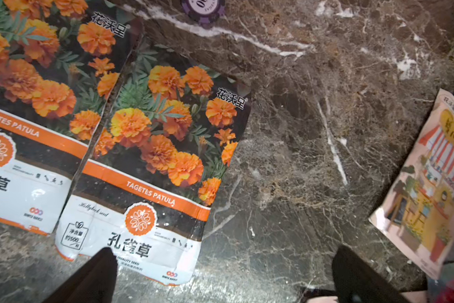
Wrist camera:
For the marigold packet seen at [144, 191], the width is 10.3 cm.
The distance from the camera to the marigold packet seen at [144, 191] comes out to 18.6 cm.
